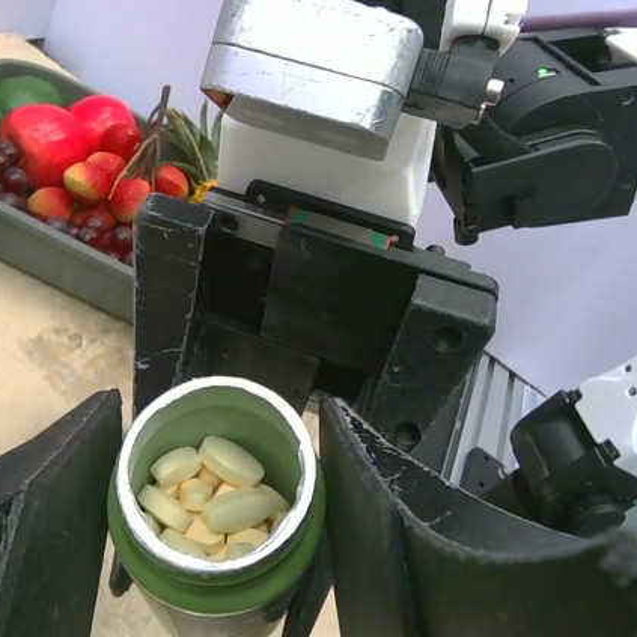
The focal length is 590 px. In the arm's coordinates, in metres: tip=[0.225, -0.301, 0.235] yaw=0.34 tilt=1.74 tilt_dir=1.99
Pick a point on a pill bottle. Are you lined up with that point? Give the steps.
Pill bottle: at (223, 606)
Going straight down, the gripper lands: below the image
Error right in the image: about 0.004 m
Error up in the image: about -0.047 m, ignoring height (the point only appears above the landing spot because of the viewpoint)
Image right, in the arm's axes = (cos(yaw), sin(yaw)) = (cos(0.34), sin(0.34)) = (0.943, 0.333)
Image up, in the arm's axes = (-sin(yaw), cos(yaw)) = (-0.333, 0.943)
Move = error right * image right + error up * image up = 0.004 * (0.943, 0.333) + (-0.047) * (-0.333, 0.943) = (0.019, -0.043) m
New position = tip + move = (0.225, -0.301) + (0.019, -0.043) = (0.244, -0.344) m
Length of the move = sqrt(0.019^2 + (-0.043)^2) = 0.047 m
Lined up (within 0.02 m)? 0.047 >= 0.02, so no
